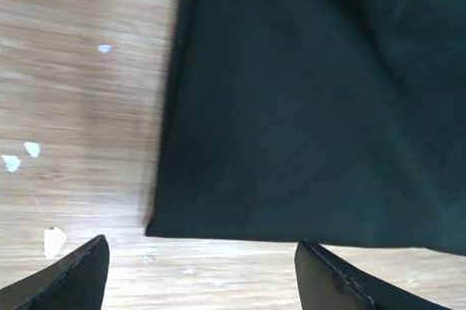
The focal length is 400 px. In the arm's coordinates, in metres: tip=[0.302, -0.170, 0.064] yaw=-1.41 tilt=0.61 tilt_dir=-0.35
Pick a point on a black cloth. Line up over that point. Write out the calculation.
Black cloth: at (350, 102)
Going straight down, the gripper lands at: (174, 206)
Offset right in the picture ~ 0.085 m
Offset up in the picture ~ 0.048 m
Picture right, in the arm's axes = (cos(yaw), sin(yaw)) = (cos(-1.41), sin(-1.41)) = (0.160, -0.987)
Picture up, in the arm's axes = (-sin(yaw), cos(yaw)) = (0.987, 0.160)
Move = offset right * picture right + offset up * picture up = 0.085 * (0.160, -0.987) + 0.048 * (0.987, 0.160) = (0.061, -0.076) m
Goal = tip + move = (0.302, -0.170) + (0.061, -0.076) = (0.363, -0.246) m
Distance to move = sqrt(0.061**2 + (-0.076)**2) = 0.097 m
Lined up before moving (within 0.02 m)? 0.097 >= 0.02, so no
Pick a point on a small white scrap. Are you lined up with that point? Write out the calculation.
Small white scrap: at (55, 238)
Going straight down, the gripper lands at: (174, 206)
Offset right in the picture ~ -0.056 m
Offset up in the picture ~ -0.011 m
Picture right, in the arm's axes = (cos(yaw), sin(yaw)) = (cos(-1.41), sin(-1.41)) = (0.160, -0.987)
Picture up, in the arm's axes = (-sin(yaw), cos(yaw)) = (0.987, 0.160)
Move = offset right * picture right + offset up * picture up = -0.056 * (0.160, -0.987) + (-0.011) * (0.987, 0.160) = (-0.020, 0.054) m
Goal = tip + move = (0.302, -0.170) + (-0.020, 0.054) = (0.282, -0.116) m
Distance to move = sqrt((-0.020)**2 + 0.054**2) = 0.058 m
Lined up (within 0.02 m)? 0.058 >= 0.02, so no
